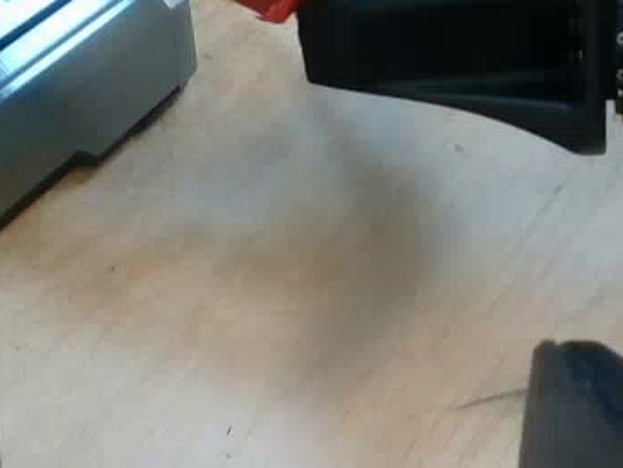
far object the spot at pixel (101, 65) vs the spot at pixel (496, 162): the spot at pixel (496, 162)
the spot at pixel (456, 353) camera depth: 40.0 centimeters
depth reading for the spot at pixel (206, 436): 35.3 centimeters
the spot at pixel (562, 171) camera range: 48.4 centimeters
distance from the spot at pixel (456, 353) to the spot at pixel (562, 171): 12.3 centimeters
depth reading for the spot at pixel (283, 411): 36.6 centimeters
the spot at pixel (562, 423) range from camera: 10.9 centimeters
